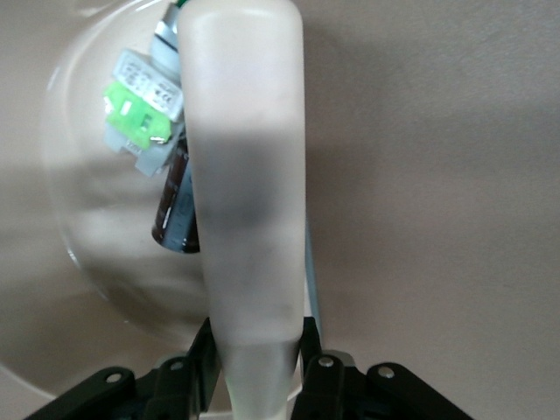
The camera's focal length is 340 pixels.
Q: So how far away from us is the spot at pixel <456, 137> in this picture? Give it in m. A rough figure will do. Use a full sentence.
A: Along the camera's viewing axis, the spot at pixel <456, 137> is 0.15 m out.
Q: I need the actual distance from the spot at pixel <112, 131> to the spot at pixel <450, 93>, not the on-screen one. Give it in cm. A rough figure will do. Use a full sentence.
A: Going straight from the spot at pixel <112, 131> to the spot at pixel <450, 93> covers 16 cm.
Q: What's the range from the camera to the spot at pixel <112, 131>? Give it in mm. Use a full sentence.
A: In camera coordinates, the spot at pixel <112, 131> has a depth of 170 mm.
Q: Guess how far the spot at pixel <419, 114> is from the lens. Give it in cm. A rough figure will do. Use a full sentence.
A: The distance from the camera to the spot at pixel <419, 114> is 15 cm.
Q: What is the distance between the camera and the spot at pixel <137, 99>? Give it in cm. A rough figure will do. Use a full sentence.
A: The spot at pixel <137, 99> lies at roughly 15 cm from the camera.
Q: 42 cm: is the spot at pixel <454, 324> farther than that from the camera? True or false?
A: False.
